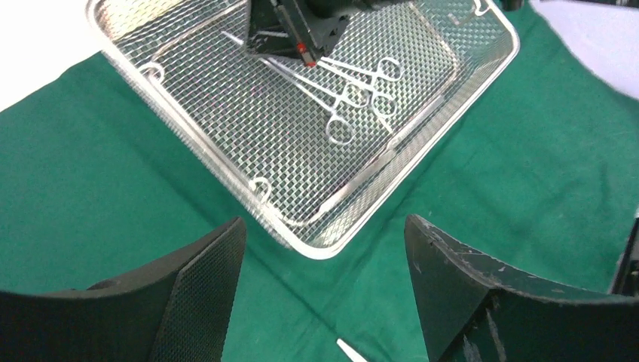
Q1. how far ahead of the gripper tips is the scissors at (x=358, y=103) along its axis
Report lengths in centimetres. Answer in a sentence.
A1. Along the gripper's pointing direction, the scissors at (x=358, y=103) lies ahead of the fingertips by 21 cm.

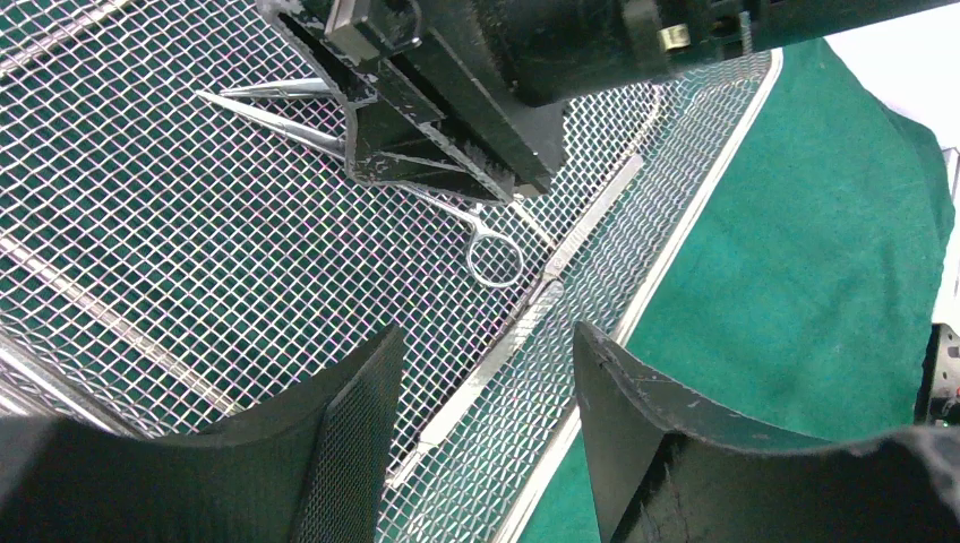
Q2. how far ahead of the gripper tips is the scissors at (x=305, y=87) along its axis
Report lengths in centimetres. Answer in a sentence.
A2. Along the gripper's pointing direction, the scissors at (x=305, y=87) lies ahead of the fingertips by 12 cm.

